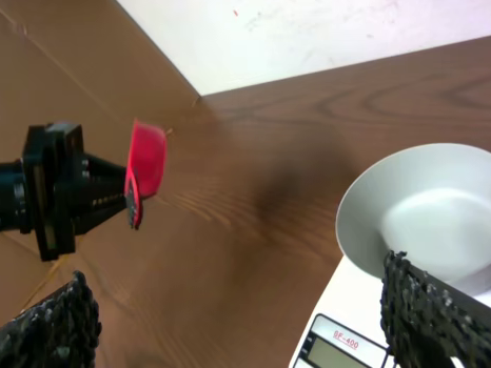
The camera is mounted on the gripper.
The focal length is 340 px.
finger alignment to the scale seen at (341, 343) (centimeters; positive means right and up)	[9, -17]
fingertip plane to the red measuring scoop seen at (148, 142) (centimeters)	19
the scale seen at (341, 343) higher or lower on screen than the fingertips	lower
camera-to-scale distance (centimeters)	27
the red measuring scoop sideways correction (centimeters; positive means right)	-7
